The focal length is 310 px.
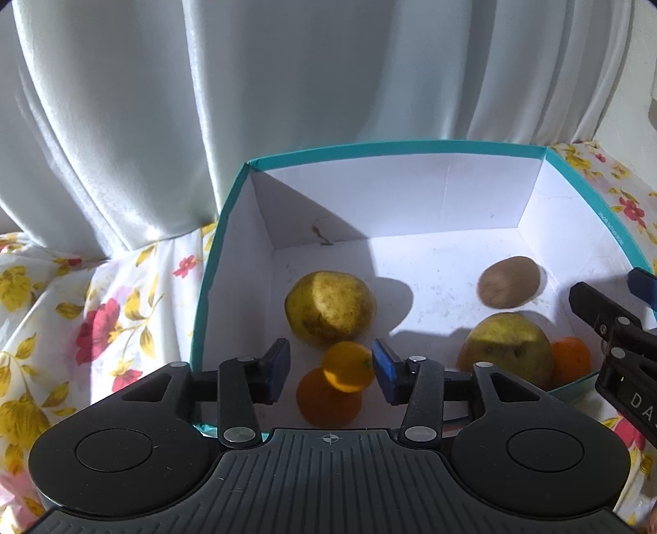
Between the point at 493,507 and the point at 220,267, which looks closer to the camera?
the point at 493,507

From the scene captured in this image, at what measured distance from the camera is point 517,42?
250 mm

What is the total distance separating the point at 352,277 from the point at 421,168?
113mm

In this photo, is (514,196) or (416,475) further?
(514,196)

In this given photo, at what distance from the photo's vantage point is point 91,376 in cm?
22.8

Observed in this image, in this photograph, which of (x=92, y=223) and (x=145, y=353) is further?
(x=92, y=223)

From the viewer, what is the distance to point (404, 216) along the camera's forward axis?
11.08 inches

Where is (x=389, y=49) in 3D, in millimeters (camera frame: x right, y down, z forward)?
(63, -231, 256)

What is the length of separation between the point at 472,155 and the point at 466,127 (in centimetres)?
17.0

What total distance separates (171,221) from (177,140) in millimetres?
101

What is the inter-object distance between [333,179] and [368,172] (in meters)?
0.030

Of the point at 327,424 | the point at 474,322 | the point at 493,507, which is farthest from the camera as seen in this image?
the point at 474,322

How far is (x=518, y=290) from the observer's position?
0.226 metres

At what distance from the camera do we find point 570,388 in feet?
0.311

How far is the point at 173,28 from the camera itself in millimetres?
173

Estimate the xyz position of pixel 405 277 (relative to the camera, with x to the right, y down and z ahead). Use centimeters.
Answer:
(6.8, 0.5, 26.9)

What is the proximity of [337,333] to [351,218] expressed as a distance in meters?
0.121

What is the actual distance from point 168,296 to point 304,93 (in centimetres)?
24.4

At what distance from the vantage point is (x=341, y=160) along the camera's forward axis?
0.765ft

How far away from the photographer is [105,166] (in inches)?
9.06

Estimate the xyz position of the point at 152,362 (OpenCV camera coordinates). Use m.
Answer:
(-0.159, 0.083, 0.235)

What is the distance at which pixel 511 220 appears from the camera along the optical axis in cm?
28.8

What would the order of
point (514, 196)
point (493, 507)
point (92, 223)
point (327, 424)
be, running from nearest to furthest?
1. point (493, 507)
2. point (327, 424)
3. point (514, 196)
4. point (92, 223)
